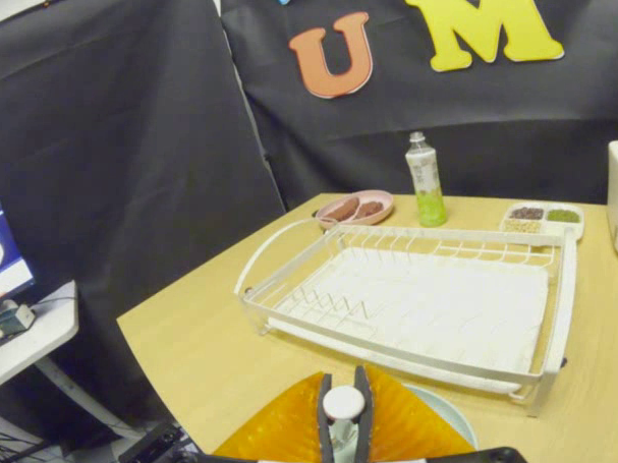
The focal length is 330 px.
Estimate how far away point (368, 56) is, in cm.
77.4
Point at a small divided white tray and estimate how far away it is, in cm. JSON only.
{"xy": [543, 219], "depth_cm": 56.7}
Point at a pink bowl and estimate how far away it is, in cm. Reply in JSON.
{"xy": [353, 210], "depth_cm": 83.5}
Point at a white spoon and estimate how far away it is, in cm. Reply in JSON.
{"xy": [342, 404], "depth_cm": 10.4}
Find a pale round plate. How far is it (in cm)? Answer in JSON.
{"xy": [450, 411], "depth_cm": 23.3}
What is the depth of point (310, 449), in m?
0.078
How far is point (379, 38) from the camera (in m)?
0.722
